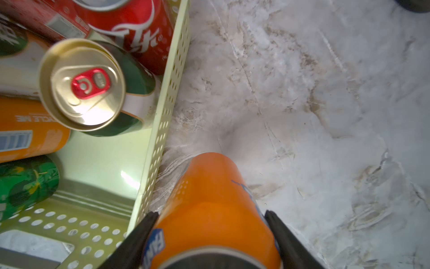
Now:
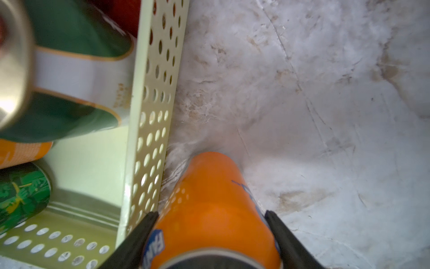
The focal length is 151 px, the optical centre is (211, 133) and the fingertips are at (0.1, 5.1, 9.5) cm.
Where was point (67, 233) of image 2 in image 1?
[72, 216]
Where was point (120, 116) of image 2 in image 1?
[144, 124]
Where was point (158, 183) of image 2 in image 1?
[155, 176]
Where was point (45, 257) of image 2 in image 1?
[57, 232]
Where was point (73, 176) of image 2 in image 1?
[80, 169]
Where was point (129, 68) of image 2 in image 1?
[154, 97]
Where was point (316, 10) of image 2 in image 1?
[270, 64]
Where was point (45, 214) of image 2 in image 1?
[50, 201]
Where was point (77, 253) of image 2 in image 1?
[83, 230]
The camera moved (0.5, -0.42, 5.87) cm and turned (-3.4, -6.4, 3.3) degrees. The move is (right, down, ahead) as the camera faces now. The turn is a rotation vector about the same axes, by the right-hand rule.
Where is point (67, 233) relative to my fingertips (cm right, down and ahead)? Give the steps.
Match in image 1: (72, 216)
Lens distortion: small
With the camera's turn undone = (72, 216) rotated by (3.4, 6.4, -3.3) degrees = (108, 205)
Shift in x = 108 - 67 = 41 px
Pixels from centre = 108 - 211 = -103 px
Depth = (focal length · move right - pixels from centre · move ahead) / shift = (151 · 0.5 - (-103) · 5.87) / 41 = (75.5 - (-604.61)) / 41 = 680.11 / 41 = 16.6 cm
Right of the camera ≈ -15.9 cm
Down from the camera ≈ 10.2 cm
Offset = (right, down, depth) - fingertips = (-15.9, 10.2, 16.6) - (0.1, 5.1, 9.5) = (-16.0, 5.1, 7.1) cm
Between the fingers? no
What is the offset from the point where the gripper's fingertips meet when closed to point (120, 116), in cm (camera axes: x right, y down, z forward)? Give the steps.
Match in image 1: (144, 124)
Lens distortion: small
With the camera's turn undone = (144, 124) rotated by (3.4, 6.4, -3.3) degrees = (162, 119)
Shift in x = 162 - 120 = 42 px
Pixels from centre = 162 - 211 = -49 px
Depth = (focal length · move right - pixels from centre · move ahead) / shift = (151 · 0.5 - (-49) · 5.87) / 42 = (75.5 - (-287.63)) / 42 = 363.13 / 42 = 8.6 cm
Right of the camera = (x - centre x) · depth / focal length = (120 - 211) · 8.6 / 151 = -5.2 cm
Down from the camera = (y - centre y) · depth / focal length = (116 - 133) · 8.6 / 151 = -1.0 cm
Offset = (right, down, depth) - fingertips = (-5.2, -1.0, 8.6) - (0.1, 5.1, 9.5) = (-5.3, -6.1, -0.9) cm
Between the fingers? no
